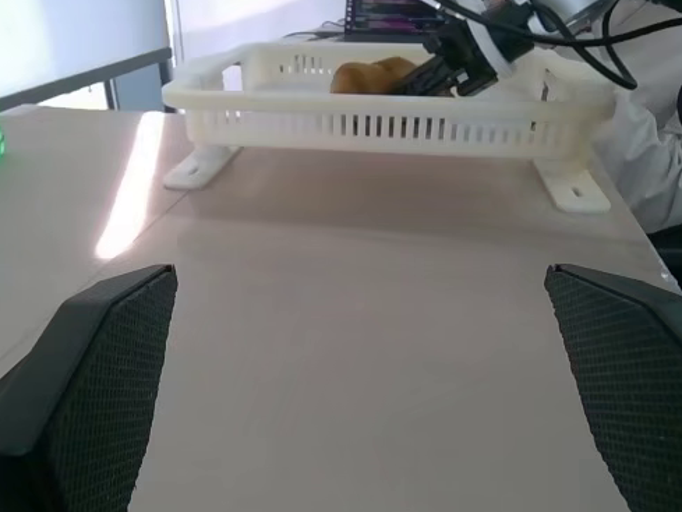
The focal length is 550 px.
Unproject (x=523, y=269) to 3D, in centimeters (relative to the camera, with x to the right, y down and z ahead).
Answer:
(12.4, 0.9, 38.3)

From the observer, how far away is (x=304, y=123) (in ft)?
1.389

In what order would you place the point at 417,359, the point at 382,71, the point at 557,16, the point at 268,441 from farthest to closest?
the point at 382,71 → the point at 557,16 → the point at 417,359 → the point at 268,441

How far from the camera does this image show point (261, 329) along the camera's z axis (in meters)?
0.317

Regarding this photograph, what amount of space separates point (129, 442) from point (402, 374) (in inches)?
8.62

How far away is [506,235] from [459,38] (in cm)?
16.3

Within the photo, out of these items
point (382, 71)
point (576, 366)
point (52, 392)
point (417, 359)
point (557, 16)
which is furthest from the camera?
point (382, 71)

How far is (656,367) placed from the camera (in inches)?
2.86

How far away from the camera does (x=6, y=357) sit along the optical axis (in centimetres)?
29.7

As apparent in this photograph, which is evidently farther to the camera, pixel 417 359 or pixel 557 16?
pixel 557 16

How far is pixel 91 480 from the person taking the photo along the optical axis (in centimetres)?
6.5

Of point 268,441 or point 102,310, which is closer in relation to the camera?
point 102,310

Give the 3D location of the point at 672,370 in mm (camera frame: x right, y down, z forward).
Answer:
(41, 14, 70)

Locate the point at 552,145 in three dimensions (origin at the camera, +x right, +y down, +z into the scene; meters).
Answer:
(0.152, -0.080, 0.402)

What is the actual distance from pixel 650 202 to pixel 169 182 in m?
0.583

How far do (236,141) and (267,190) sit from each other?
0.068m

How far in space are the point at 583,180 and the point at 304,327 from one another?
0.320 metres

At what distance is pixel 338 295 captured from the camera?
34.9 centimetres

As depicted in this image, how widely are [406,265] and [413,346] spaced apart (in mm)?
93

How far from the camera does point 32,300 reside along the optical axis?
34.6 cm

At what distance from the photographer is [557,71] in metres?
0.486

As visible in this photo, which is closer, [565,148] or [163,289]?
[163,289]

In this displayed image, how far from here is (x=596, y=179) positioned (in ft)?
1.713
